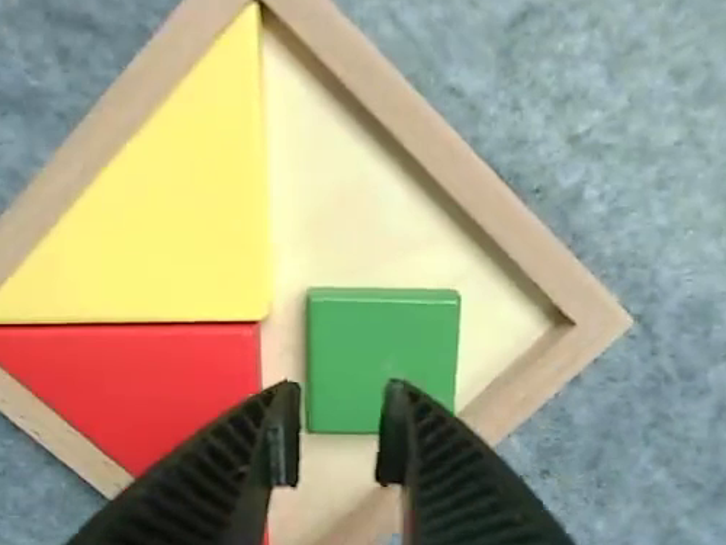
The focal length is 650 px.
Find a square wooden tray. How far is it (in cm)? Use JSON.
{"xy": [450, 167], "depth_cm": 14.4}
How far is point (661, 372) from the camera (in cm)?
16.6
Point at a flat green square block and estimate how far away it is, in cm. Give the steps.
Pixel: (384, 358)
Opposite edges: (307, 360), (457, 362)
Size in pixels = sqrt((457 - 307)**2 + (362 - 360)**2) = 150 px
Actual size ~ 3.5 cm
Depth = focal length * actual size / size in pixels = 650 * 3.5 / 150 = 15.2 cm
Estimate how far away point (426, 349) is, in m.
0.153
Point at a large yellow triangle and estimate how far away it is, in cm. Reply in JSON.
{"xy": [160, 220], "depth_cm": 14.6}
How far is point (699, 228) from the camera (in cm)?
15.7
